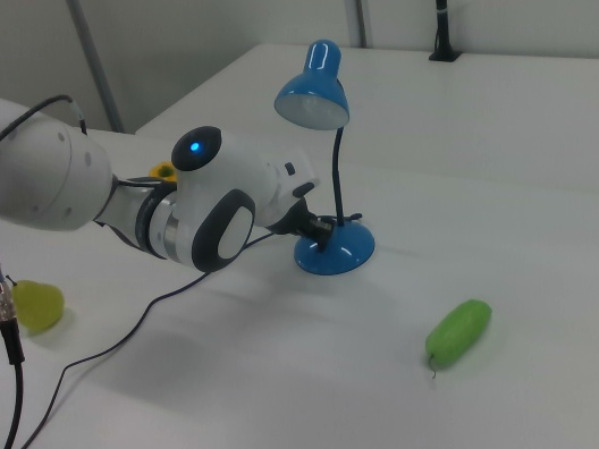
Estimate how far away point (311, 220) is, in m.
1.04
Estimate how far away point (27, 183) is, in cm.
61.7
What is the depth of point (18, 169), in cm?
60.7
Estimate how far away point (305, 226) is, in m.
1.04
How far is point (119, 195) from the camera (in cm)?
86.0
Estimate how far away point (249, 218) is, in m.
0.89
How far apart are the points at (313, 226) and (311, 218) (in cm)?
1.3
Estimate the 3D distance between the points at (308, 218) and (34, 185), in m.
0.46
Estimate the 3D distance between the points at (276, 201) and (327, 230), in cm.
12.8
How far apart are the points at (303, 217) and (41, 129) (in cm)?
45.0
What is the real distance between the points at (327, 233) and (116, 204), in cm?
31.8
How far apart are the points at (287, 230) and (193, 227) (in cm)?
19.9
